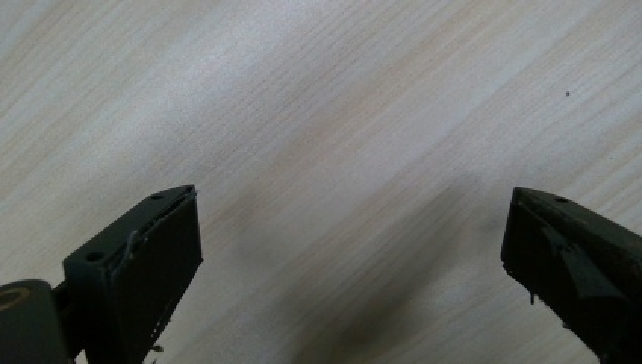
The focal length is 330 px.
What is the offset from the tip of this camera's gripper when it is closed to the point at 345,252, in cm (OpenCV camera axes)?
(-0.1, 1.7, 0.1)

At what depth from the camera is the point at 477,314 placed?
0.11 metres

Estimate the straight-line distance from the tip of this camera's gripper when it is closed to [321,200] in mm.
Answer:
9

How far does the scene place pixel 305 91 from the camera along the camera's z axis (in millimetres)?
111

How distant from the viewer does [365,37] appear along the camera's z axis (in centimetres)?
11.0

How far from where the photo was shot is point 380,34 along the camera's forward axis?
11.0 centimetres

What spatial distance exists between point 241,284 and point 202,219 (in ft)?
0.09

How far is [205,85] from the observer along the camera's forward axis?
0.11 m

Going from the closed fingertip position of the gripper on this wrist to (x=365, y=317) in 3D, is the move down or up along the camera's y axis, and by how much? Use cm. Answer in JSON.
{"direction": "down", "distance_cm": 4.0}

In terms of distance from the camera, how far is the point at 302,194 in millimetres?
113

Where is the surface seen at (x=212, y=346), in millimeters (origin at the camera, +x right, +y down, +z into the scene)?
(-39, 59, 117)

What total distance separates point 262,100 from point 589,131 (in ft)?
0.36

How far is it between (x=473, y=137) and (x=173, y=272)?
9.9 centimetres

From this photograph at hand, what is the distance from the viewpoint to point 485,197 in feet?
0.37

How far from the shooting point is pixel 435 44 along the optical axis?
109 millimetres

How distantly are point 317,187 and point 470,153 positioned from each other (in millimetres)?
53

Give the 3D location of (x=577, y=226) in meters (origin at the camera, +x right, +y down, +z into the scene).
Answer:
(0.053, 0.009, 0.067)

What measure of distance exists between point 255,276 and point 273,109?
58mm

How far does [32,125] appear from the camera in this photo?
0.11 meters

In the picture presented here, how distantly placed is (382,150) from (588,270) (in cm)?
6.4

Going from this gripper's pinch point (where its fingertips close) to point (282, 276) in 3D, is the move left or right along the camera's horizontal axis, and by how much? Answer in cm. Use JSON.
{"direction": "left", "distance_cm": 2.3}

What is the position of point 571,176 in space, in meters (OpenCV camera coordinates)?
(0.085, -0.002, 0.111)
